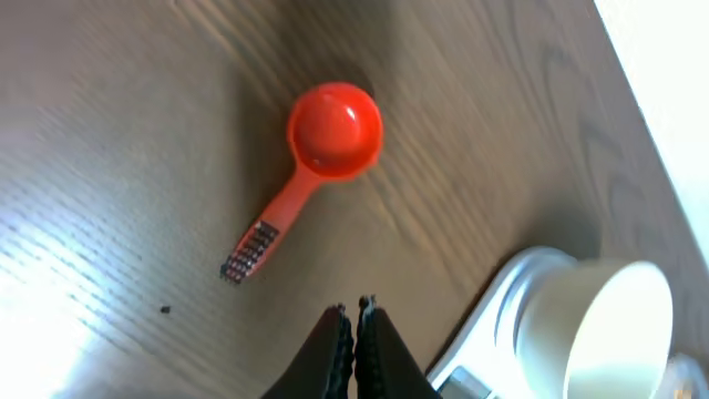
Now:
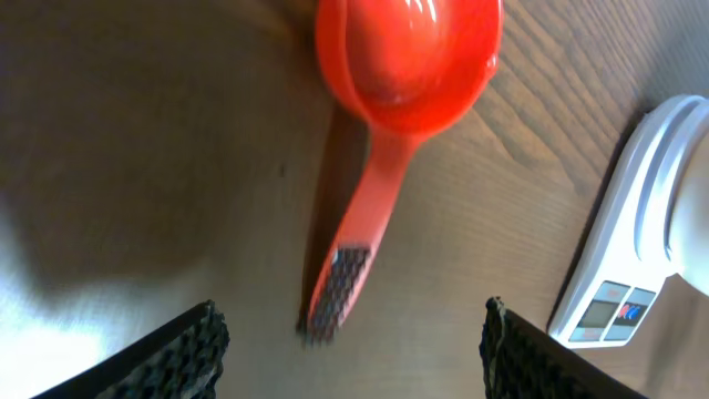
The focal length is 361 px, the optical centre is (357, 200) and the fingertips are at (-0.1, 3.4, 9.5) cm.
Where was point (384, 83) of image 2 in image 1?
[318, 152]
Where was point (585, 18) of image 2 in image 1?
[471, 171]
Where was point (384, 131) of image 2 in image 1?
[304, 168]
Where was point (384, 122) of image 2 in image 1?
[306, 165]
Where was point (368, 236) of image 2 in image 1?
[280, 221]
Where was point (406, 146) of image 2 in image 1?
[314, 180]
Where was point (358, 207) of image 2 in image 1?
[278, 202]
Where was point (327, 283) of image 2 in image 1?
[249, 240]
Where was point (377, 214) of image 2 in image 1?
[288, 209]
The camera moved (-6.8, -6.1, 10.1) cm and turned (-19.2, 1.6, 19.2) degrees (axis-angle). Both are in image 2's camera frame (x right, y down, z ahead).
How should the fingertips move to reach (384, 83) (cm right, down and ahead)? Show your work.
In image 1: (318, 152)
Lens distortion: small
Corrected for the turn = (318, 152) rotated by (19.2, -1.6, -19.2) degrees = (267, 40)
Parallax in x = 267 - 384 = -117 px
Pixels from centre = 267 - 357 = -90 px
Depth = (focal length * move right - pixels from centre * move ahead) / parallax = (361 * (-6.8) - (-90) * 10.1) / (-117) = (-2454.8 - (-909)) / (-117) = -1545.8 / (-117) = 13.2 cm
Right of the camera = (x - centre x) * depth / focal length = (384 - 357) * 13.2 / 361 = 1.0 cm
Down from the camera = (y - centre y) * depth / focal length = (83 - 200) * 13.2 / 361 = -4.3 cm
Offset = (right, down, depth) - fingertips = (1.0, -4.3, 13.2) - (-0.1, 3.4, 9.5) = (1.1, -7.7, 3.7) cm
Between the fingers? no
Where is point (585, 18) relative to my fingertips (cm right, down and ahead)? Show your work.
In image 1: (471, 171)
Lens distortion: small
Corrected for the turn = (471, 171) rotated by (19.2, -1.6, -19.2) degrees = (433, 4)
Parallax in x = 433 - 585 = -152 px
Pixels from centre = 433 - 357 = 76 px
Depth = (focal length * move right - pixels from centre * move ahead) / parallax = (361 * (-6.8) - 76 * 10.1) / (-152) = (-2454.8 - 767.6) / (-152) = -3222.4 / (-152) = 21.2 cm
Right of the camera: about 13.6 cm
Down from the camera: about -10.8 cm
Offset = (right, down, depth) - fingertips = (13.6, -10.8, 21.2) - (-0.1, 3.4, 9.5) = (13.7, -14.2, 11.7) cm
Between the fingers? no
